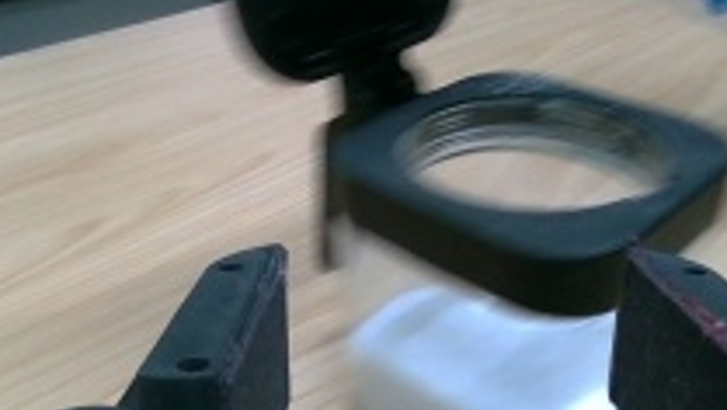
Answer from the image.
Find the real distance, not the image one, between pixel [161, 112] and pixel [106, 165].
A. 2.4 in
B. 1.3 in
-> A. 2.4 in
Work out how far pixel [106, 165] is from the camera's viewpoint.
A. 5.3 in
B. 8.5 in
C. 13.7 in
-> C. 13.7 in
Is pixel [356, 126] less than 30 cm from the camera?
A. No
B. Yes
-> B. Yes
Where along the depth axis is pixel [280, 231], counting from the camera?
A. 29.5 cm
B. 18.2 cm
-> A. 29.5 cm
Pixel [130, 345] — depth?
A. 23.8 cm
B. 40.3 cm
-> A. 23.8 cm
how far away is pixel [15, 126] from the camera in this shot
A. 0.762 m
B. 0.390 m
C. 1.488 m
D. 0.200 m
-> B. 0.390 m
